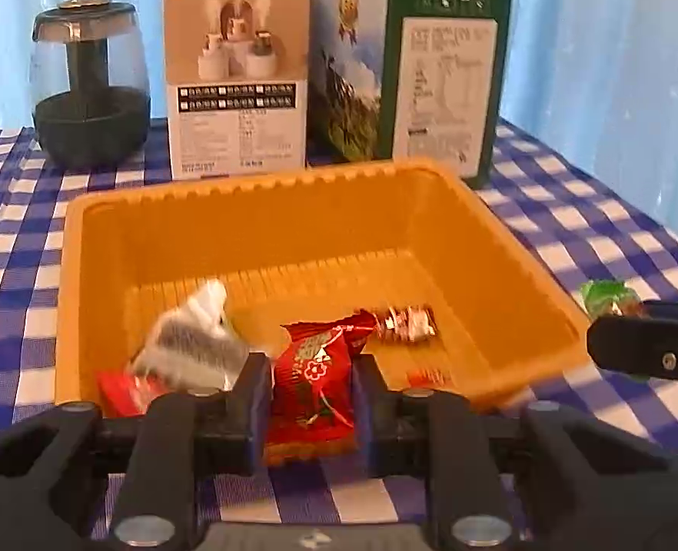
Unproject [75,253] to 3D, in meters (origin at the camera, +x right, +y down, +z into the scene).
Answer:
(-0.152, -0.011, 0.307)

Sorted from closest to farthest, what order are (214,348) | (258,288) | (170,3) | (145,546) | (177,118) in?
(145,546) < (214,348) < (258,288) < (170,3) < (177,118)

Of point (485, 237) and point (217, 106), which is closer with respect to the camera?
point (485, 237)

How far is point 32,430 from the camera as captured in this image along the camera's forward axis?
81mm

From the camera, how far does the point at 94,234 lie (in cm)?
34.6

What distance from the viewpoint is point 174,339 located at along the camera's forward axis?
306 millimetres

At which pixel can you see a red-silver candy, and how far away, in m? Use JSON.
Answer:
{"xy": [401, 323], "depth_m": 0.360}

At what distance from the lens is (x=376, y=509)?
269mm

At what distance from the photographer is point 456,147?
514mm

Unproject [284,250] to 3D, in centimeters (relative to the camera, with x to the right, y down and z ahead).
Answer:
(-4.0, -1.8, 41.1)

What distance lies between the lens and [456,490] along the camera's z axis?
2.83 inches

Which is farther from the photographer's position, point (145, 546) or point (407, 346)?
point (407, 346)

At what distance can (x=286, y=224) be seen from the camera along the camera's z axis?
0.403 meters

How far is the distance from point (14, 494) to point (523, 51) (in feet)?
2.978

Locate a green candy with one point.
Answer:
(610,298)

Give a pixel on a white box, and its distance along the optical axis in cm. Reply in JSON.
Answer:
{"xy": [237, 71], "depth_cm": 49.3}

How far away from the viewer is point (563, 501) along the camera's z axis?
71 millimetres

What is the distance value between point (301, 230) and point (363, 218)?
4.7 cm

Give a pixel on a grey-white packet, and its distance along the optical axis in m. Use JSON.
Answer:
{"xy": [190, 341], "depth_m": 0.301}

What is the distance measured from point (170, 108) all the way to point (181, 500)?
0.488 meters

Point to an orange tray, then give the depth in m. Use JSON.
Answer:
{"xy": [251, 191], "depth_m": 0.382}

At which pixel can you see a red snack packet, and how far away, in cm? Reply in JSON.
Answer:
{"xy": [310, 409], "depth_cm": 14.9}

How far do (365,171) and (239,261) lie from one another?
11.1cm
